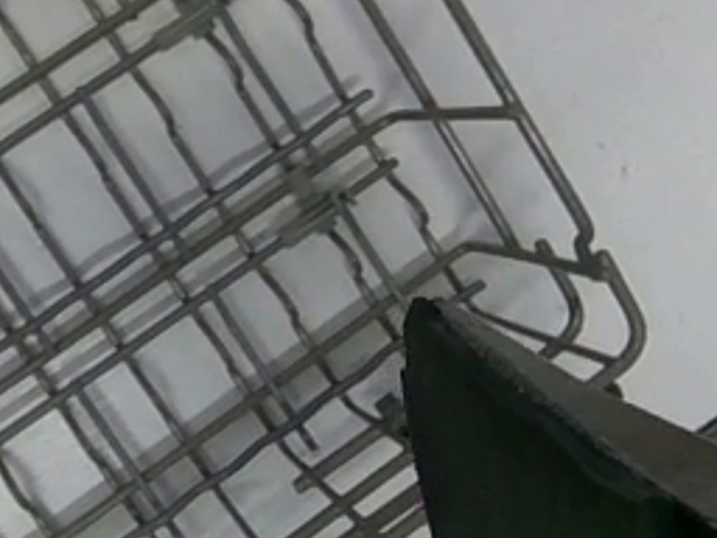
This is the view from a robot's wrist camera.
**Tell me which of pixel [68, 500] and pixel [449, 427] sits nearer to the lens.**
pixel [449, 427]

**Tell me which of pixel [161, 418] and pixel [466, 511] sits nearer to the lens.**
pixel [466, 511]

**Tell me which of pixel [401, 306] and pixel [704, 505] sits nearer to the lens.**
pixel [704, 505]

**What depth does the camera see pixel [189, 161] at?**
~38.7 centimetres

